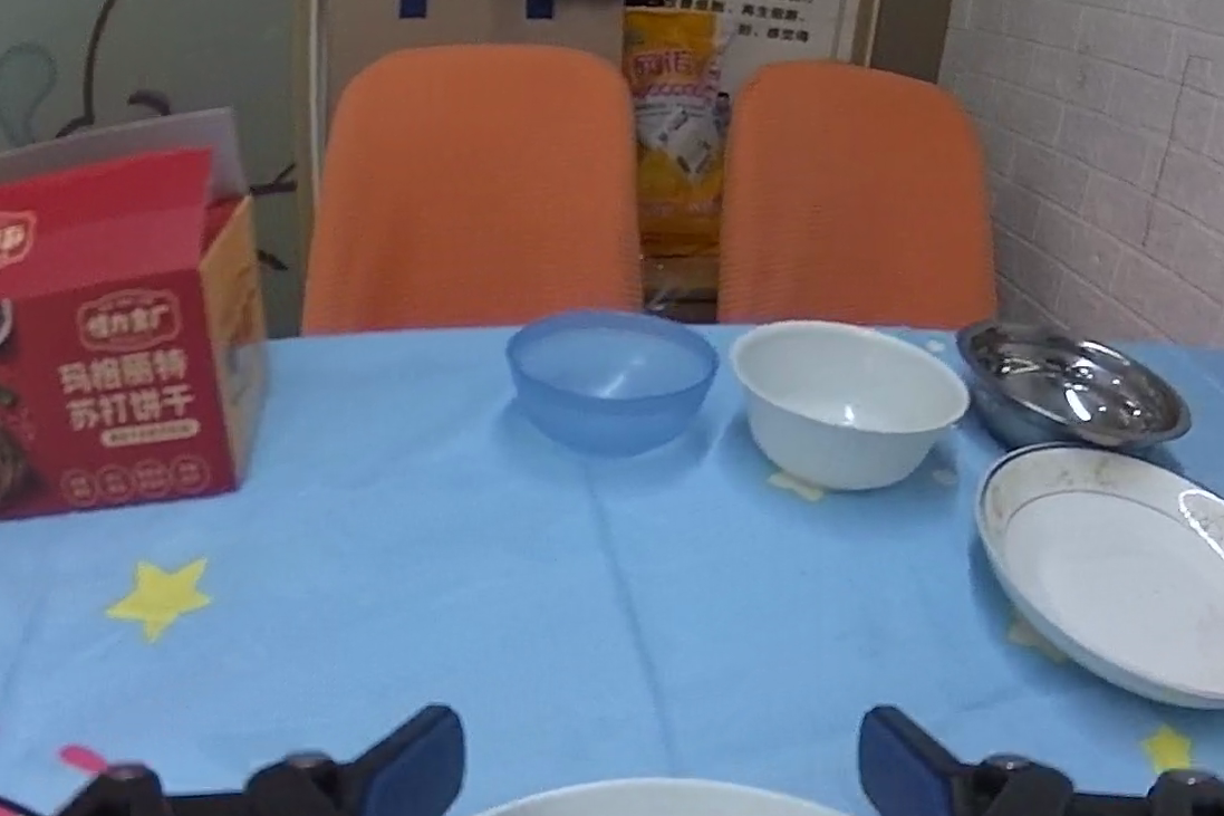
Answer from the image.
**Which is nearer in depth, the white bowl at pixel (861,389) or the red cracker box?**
red cracker box

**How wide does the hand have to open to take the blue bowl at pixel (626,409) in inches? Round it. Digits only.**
3

